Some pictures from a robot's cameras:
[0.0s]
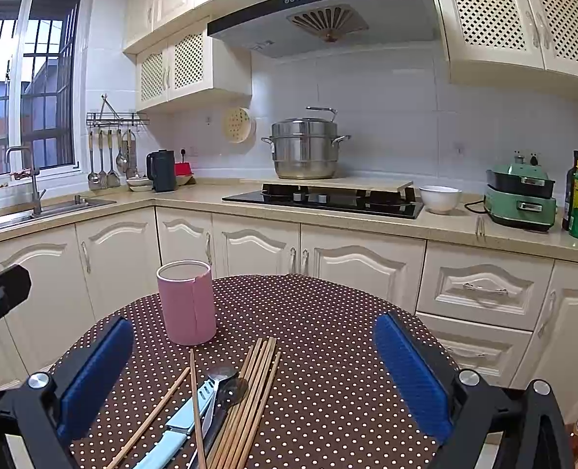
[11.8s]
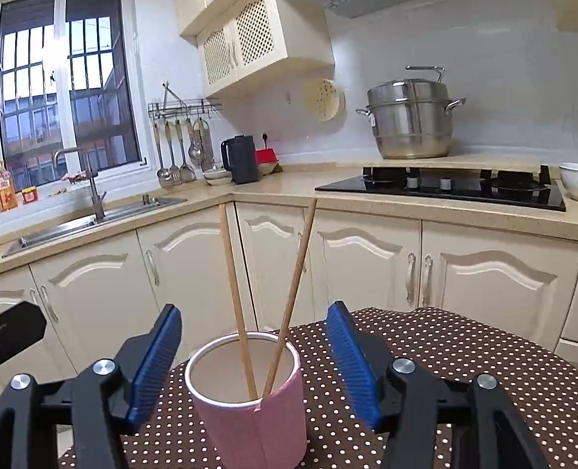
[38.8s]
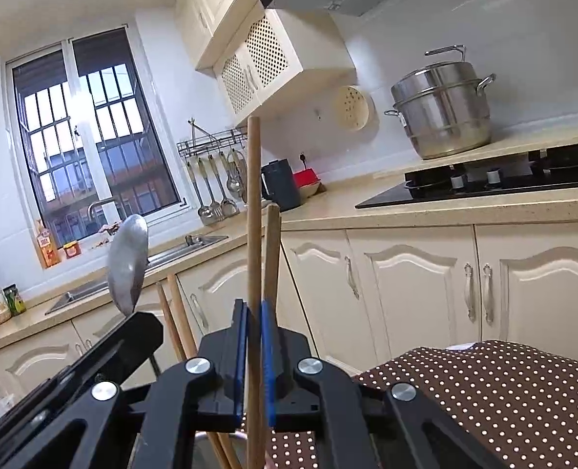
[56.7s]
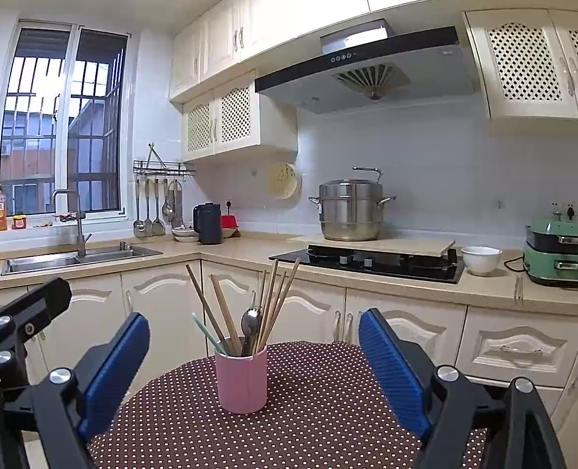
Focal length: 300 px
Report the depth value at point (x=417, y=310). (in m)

0.82m

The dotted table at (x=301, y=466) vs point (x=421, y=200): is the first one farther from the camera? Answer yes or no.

no

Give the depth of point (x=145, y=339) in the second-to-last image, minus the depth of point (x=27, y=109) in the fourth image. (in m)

-1.06m

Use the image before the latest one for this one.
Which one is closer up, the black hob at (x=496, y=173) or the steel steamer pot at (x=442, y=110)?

the black hob

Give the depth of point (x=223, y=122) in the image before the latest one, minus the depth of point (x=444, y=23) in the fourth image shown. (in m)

0.83m

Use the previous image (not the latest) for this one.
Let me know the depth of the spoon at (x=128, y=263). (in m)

0.11m

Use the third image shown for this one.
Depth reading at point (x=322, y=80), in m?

1.28m

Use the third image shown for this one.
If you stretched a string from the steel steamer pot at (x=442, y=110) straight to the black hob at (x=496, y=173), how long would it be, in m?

0.25m

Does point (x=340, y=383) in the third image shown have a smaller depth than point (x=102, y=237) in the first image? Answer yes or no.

yes

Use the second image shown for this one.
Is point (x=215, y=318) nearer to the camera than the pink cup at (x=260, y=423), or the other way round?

the pink cup at (x=260, y=423)

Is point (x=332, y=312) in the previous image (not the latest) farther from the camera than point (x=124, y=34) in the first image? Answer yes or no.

no

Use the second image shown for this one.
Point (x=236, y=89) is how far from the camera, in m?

1.58m

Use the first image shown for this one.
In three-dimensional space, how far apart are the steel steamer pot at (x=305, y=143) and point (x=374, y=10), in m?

0.62m

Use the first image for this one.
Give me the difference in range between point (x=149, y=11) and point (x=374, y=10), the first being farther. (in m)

0.47m

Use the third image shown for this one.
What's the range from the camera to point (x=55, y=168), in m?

1.29m

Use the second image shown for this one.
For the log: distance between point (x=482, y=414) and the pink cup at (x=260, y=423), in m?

0.14m

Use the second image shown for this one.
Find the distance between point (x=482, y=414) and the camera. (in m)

0.06m

